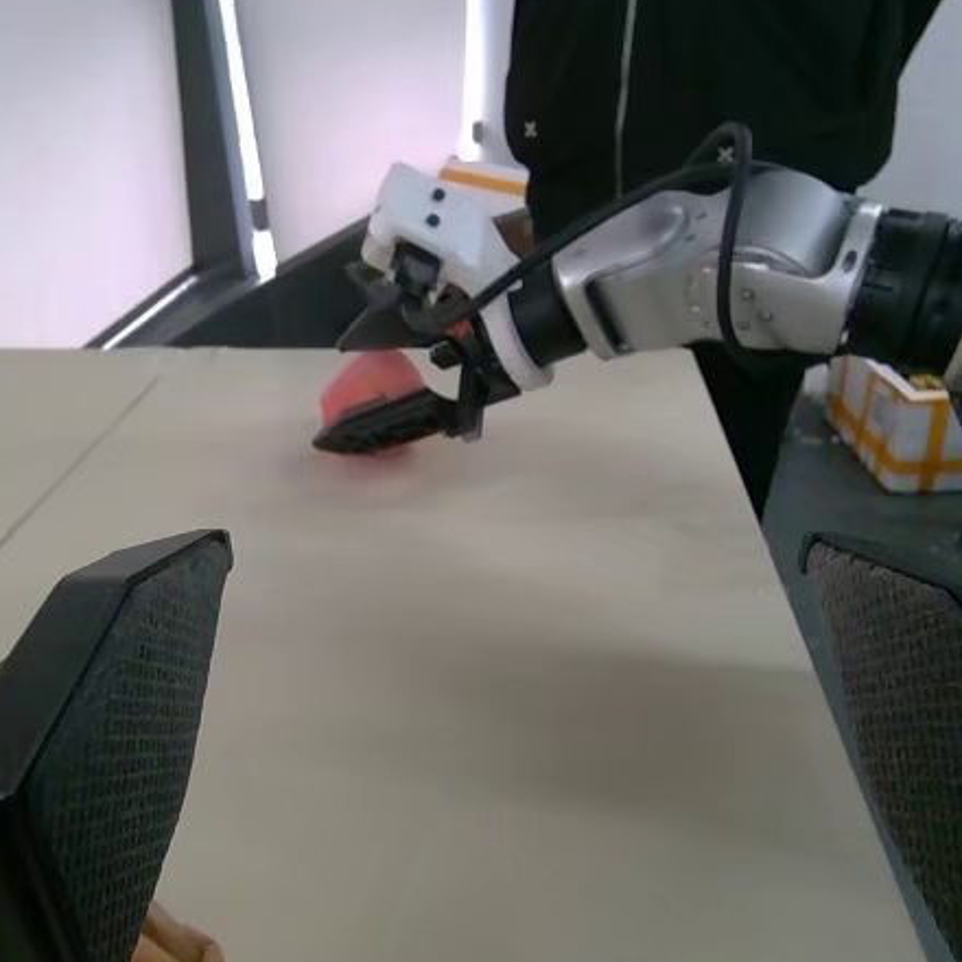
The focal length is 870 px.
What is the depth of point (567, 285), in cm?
37.5
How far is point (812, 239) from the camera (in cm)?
32.1
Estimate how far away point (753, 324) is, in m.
0.343
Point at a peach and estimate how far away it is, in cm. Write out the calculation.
Pixel: (374, 379)
Edge pixels: (320, 399), (414, 363)
Apparent span = sqrt((414 - 320)**2 + (399 - 363)**2) = 101 px
Real span ~ 5.7 cm
Distance from the camera = focal length * real span / apparent span = 870 * 5.7 / 101 = 49.1 cm
